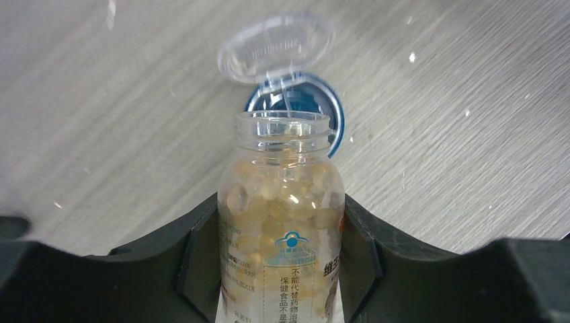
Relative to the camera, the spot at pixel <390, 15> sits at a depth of 0.227 metres.
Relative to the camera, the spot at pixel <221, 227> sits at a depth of 0.111 metres.
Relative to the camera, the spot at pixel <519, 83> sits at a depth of 0.229 metres.
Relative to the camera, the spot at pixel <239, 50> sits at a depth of 0.227 metres.
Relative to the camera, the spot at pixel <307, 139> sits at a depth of 0.099 metres.
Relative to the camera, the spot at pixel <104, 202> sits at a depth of 0.230 metres.
